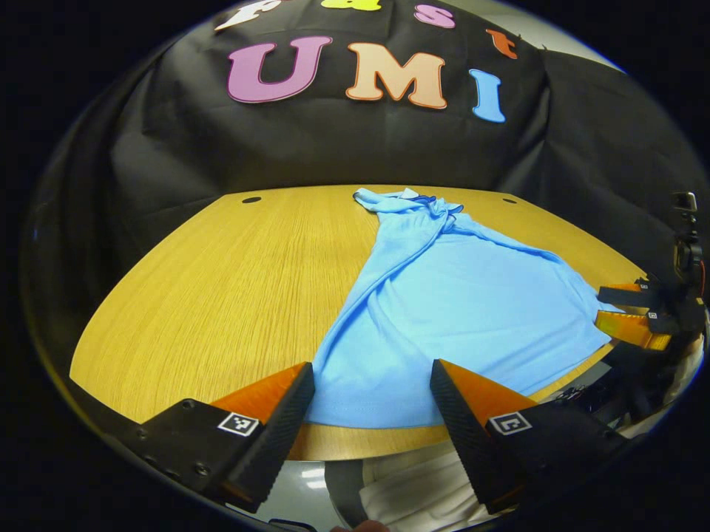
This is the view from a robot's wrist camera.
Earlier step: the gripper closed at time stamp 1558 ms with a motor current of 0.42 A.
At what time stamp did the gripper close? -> The gripper closed at 1558 ms.
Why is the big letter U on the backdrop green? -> The big U isn't green; it is a pinkish purple.
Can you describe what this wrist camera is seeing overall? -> A light blue garment lies partly bunched up on a wooden table, with black fabric hung behind it and colorful cut-out letters on the fabric. Black and orange gripper fingers reach in from the bottom, and another similar gripper is at the right.
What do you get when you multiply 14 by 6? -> Multiplying 14 by 6 gives 84.
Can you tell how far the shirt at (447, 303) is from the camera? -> 8.8 inches
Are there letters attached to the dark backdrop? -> Yes, there are.
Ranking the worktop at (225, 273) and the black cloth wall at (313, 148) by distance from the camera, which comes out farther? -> The black cloth wall
